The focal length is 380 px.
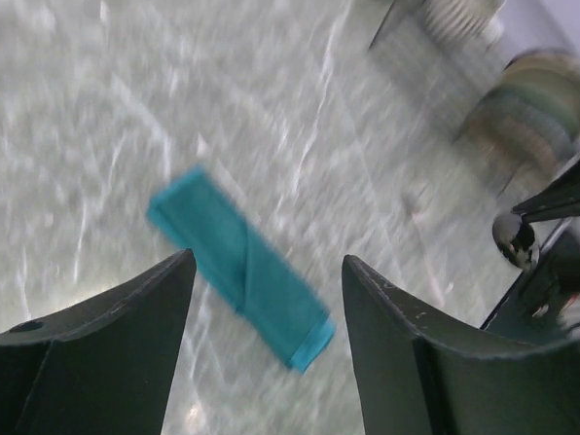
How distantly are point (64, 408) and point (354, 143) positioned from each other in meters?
0.505

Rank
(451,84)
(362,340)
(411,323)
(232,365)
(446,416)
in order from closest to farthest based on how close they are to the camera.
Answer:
(446,416) → (411,323) → (362,340) → (232,365) → (451,84)

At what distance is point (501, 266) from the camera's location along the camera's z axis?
58.5 centimetres

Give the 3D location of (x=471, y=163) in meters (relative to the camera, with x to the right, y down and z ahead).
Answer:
(0.289, -0.085, 0.610)

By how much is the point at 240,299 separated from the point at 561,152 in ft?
1.511

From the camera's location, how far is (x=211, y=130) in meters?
0.457

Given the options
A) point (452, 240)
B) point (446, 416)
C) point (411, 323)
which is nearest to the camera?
point (446, 416)

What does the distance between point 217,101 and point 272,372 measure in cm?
32.6

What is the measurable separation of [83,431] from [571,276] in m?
0.702

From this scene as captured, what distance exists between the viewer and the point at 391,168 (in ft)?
1.797

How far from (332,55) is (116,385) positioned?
0.554m

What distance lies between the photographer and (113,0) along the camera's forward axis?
448 mm

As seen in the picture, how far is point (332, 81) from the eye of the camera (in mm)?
544

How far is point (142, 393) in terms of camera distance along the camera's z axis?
99 millimetres

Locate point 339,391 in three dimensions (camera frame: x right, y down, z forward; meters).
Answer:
(0.057, 0.203, 0.443)

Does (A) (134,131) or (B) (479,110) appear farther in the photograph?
(B) (479,110)

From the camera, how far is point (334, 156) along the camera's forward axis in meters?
0.516

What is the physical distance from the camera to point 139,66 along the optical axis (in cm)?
44.2

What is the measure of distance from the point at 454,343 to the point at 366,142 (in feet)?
1.629

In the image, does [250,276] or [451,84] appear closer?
[250,276]

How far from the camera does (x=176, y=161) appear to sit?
433 mm

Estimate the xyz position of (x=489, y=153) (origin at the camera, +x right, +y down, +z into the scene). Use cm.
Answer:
(30.8, -9.9, 59.0)
